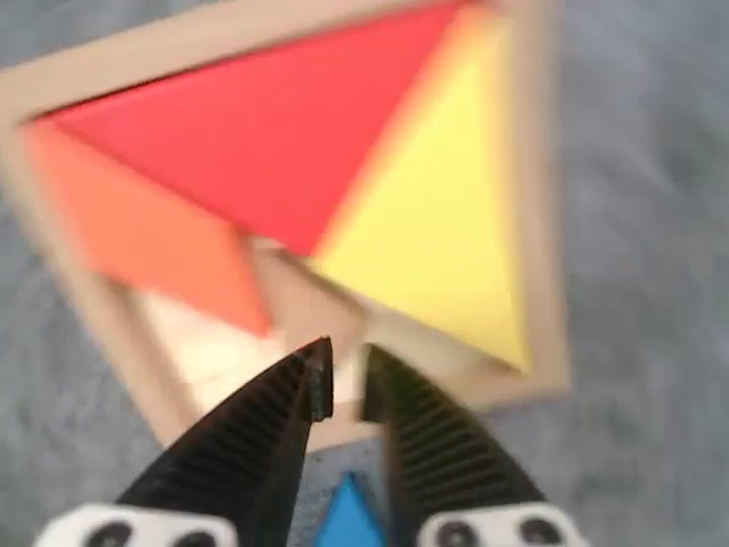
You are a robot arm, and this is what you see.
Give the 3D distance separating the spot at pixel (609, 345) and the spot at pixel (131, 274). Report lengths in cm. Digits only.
13.6
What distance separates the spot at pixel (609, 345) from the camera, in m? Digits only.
0.156
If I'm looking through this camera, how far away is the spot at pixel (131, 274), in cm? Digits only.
12.7
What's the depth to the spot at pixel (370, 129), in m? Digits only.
0.116
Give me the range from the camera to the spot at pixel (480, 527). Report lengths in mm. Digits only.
74
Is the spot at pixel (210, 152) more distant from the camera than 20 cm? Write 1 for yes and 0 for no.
0
